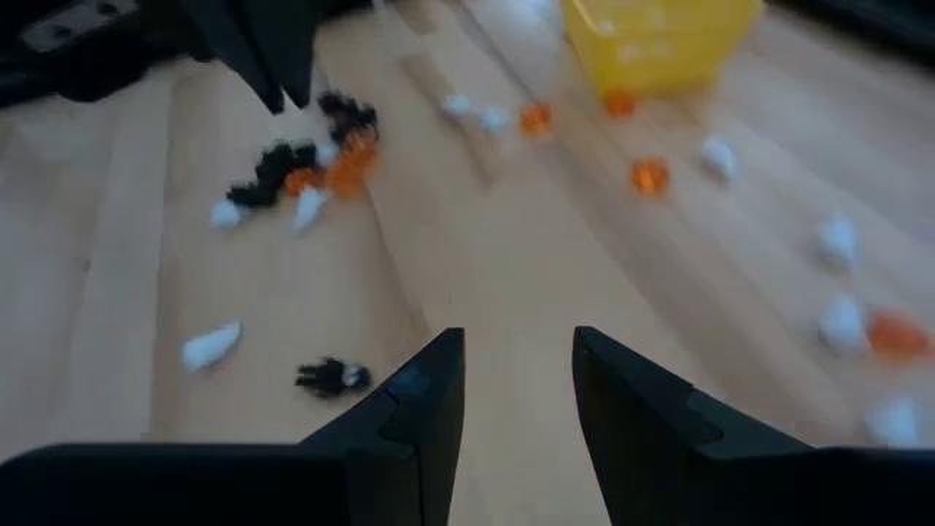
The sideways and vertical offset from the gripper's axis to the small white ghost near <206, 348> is 14.9 cm left and 7.1 cm down.
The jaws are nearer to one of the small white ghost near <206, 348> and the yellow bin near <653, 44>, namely the small white ghost.
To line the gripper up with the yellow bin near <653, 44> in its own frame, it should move 11.0 cm right and 8.3 cm up.
